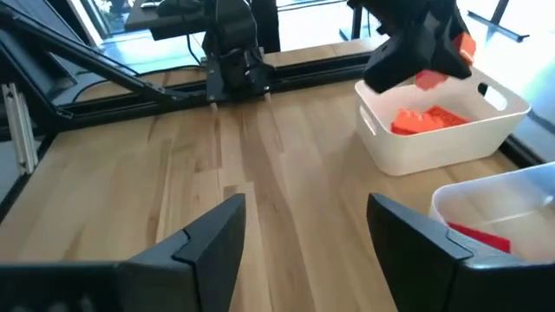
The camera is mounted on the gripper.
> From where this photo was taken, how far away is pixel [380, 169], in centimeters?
about 40.5 cm
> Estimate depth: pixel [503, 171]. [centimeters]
about 38.6 cm
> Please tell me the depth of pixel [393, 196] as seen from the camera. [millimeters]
about 372 mm
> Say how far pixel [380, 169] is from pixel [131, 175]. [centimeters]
about 38.0 cm
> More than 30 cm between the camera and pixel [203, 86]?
yes
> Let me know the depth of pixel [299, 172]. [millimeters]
about 417 mm
